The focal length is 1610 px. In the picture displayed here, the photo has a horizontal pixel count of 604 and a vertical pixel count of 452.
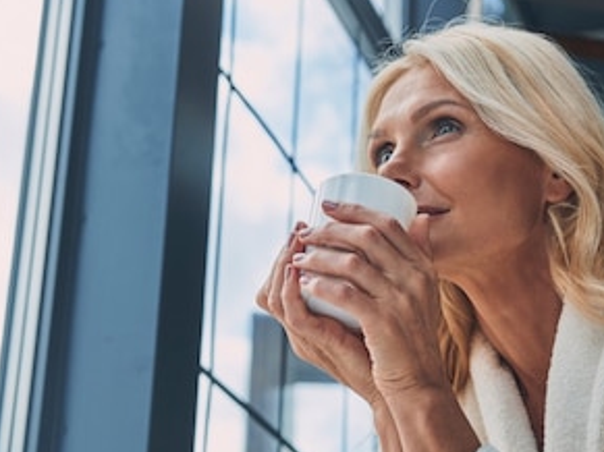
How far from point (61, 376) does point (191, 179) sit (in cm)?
40

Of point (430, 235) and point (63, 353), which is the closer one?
point (430, 235)

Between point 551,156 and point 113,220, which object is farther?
point 113,220

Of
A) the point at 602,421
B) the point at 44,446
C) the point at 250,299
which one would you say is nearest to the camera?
the point at 602,421

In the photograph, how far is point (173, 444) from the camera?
2553mm

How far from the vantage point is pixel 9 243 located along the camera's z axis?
2579 mm

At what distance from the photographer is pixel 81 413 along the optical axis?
8.35 feet

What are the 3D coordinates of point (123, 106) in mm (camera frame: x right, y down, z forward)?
(-302, -202, 2777)

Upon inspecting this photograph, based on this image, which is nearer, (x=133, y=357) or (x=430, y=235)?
(x=430, y=235)

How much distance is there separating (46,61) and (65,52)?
0.15ft

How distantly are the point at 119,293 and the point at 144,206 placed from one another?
6.2 inches

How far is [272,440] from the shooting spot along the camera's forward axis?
321cm

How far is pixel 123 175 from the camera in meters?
2.72

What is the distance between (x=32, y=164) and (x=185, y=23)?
371 mm

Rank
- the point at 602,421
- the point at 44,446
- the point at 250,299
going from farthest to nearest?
the point at 250,299 > the point at 44,446 > the point at 602,421

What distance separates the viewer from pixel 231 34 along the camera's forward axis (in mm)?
3246

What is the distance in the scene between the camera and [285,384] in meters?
3.31

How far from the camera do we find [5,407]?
252 centimetres

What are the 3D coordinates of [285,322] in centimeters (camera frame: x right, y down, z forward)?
(-1, 8, 136)

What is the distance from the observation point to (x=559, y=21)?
5234 mm

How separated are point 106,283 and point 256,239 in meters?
0.66

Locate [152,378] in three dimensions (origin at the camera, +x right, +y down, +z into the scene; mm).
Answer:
(-233, 238, 2527)

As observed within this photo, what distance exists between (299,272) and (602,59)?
10.7 feet
